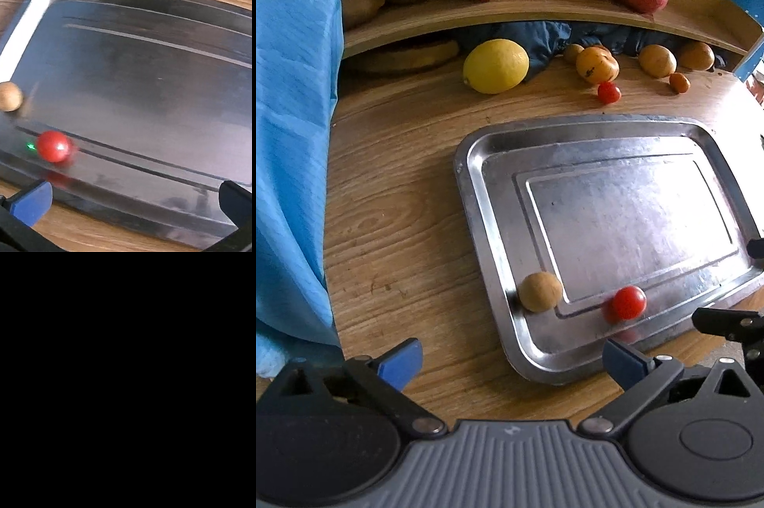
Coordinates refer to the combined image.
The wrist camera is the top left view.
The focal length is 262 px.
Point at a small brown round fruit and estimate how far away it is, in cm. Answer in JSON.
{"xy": [5, 97], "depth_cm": 20.4}
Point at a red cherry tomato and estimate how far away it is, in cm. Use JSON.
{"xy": [53, 146], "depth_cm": 18.9}
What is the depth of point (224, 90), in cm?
20.5
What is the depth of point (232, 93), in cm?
20.4
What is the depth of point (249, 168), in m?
0.185
